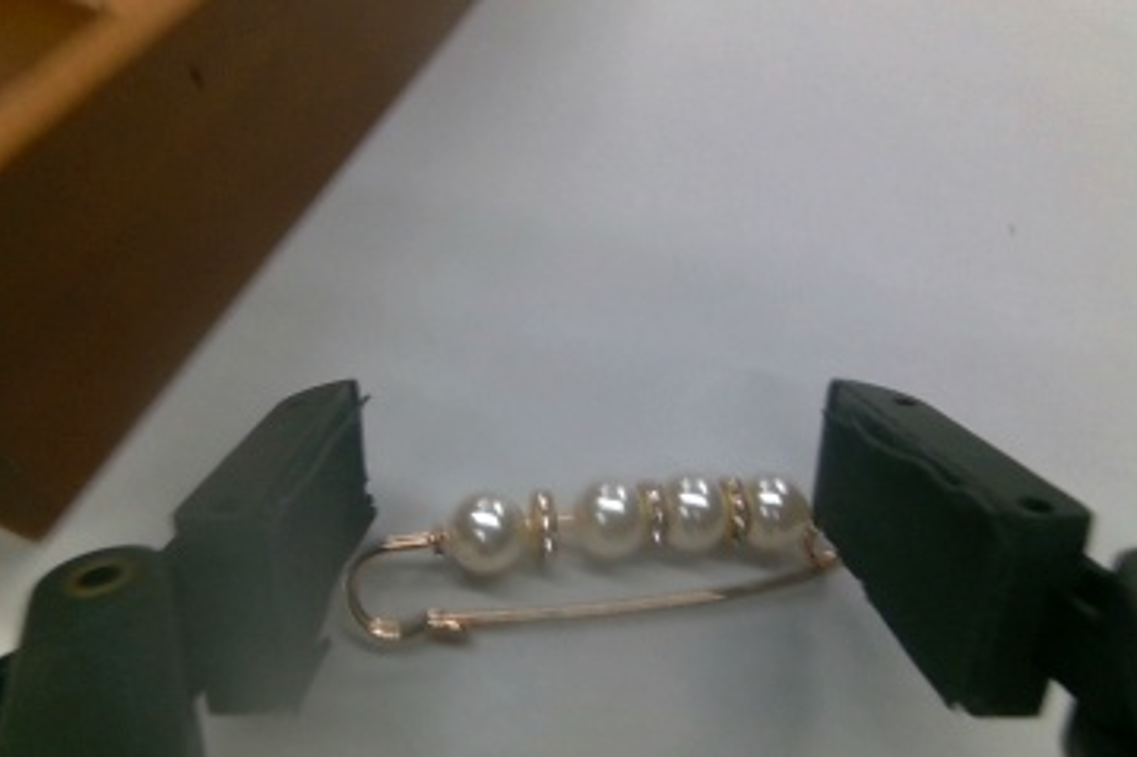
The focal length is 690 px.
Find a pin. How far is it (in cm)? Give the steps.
Pixel: (695, 514)
Edge pixels: (582, 499), (596, 615)
Size in pixels = √((596 - 582)² + (615 - 499)²) = 117 px
Physical size ≈ 1.8 cm
Distance from the camera = focal length · physical size / size in pixels = 690 · 1.8 / 117 = 10.6 cm
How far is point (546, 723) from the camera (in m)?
0.095
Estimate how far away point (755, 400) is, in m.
0.125
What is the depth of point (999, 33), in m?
0.194
